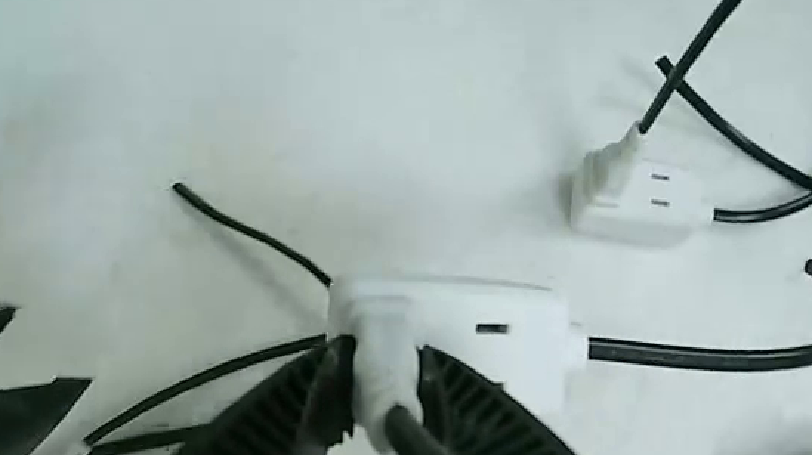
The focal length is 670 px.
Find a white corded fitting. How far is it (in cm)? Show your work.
Position in the image: (636, 198)
Endpoints: (581, 231), (680, 169)
Size in pixels = √((680 - 581)² + (231 - 169)²) = 117 px
Actual size ≈ 4.5 cm
Distance = focal length × actual size / size in pixels = 670 × 4.5 / 117 = 25.8 cm
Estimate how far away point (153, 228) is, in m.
0.279
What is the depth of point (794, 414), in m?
0.255
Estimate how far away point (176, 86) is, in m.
0.304
